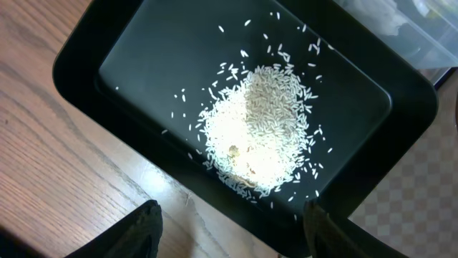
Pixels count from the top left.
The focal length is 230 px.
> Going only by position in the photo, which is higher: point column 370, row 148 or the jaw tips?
Point column 370, row 148 is higher in the photo.
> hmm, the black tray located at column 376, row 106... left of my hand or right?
Confirmed: right.
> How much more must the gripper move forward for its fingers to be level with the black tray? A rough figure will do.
Still 5 inches.
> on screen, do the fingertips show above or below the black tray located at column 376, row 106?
In the photo, the fingertips are below the black tray located at column 376, row 106.
